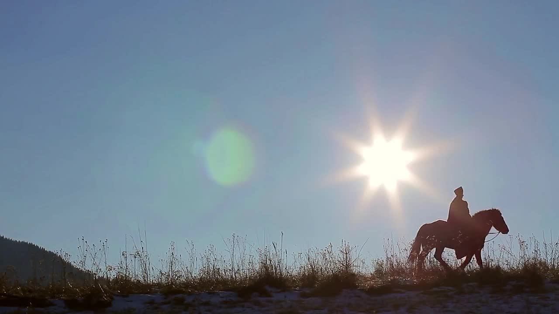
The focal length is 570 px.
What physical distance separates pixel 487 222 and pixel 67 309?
11.1 meters

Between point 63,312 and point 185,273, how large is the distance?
12.7 ft

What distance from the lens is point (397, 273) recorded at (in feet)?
43.6

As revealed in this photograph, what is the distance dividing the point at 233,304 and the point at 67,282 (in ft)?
12.7

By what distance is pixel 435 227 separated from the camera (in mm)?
15711

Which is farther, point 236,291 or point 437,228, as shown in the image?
point 437,228

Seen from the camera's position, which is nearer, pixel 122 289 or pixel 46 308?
pixel 46 308

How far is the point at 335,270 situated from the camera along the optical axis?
40.0ft

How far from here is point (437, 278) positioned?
11.7 m

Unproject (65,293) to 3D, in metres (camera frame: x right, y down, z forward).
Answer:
(-3.93, 2.51, 10.48)

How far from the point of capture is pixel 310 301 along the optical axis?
9.96 metres

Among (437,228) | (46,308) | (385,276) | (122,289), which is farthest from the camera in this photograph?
(437,228)

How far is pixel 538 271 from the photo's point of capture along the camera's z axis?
12086mm

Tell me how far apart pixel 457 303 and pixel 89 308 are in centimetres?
606

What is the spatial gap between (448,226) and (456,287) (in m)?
4.79

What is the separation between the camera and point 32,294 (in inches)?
407

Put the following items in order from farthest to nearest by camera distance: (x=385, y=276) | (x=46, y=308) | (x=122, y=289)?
(x=385, y=276) > (x=122, y=289) > (x=46, y=308)

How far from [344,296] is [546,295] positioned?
3.50 m

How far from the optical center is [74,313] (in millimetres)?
8930

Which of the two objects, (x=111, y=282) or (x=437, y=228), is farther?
(x=437, y=228)

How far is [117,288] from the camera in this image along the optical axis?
1114 centimetres

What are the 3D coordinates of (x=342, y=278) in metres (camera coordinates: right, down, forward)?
(1.24, 2.38, 11.20)

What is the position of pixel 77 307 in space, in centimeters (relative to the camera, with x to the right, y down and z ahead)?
(-330, 246, 930)
